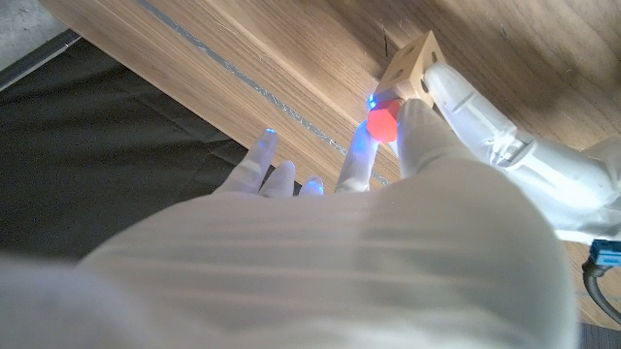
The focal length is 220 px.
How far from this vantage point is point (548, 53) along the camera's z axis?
18.0 centimetres

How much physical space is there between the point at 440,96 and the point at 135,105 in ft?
2.10

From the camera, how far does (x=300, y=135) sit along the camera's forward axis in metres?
0.43

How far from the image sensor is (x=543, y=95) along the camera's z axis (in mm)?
205

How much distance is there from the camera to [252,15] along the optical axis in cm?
26.1

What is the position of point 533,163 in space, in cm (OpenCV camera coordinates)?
(15.6, -1.2, 15.4)

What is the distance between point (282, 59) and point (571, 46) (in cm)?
28.2

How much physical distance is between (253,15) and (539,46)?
0.931 ft

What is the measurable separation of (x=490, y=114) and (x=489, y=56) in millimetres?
77

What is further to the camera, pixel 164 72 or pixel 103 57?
pixel 103 57

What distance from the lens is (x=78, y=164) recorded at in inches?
18.42

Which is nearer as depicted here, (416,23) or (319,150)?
(416,23)

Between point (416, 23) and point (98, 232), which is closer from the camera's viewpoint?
point (416, 23)

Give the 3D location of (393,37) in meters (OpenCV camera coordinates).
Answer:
(0.079, -0.134, 0.216)

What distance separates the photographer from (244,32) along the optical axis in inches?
11.26

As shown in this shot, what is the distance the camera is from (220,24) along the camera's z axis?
29.1 cm

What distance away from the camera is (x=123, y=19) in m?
0.36
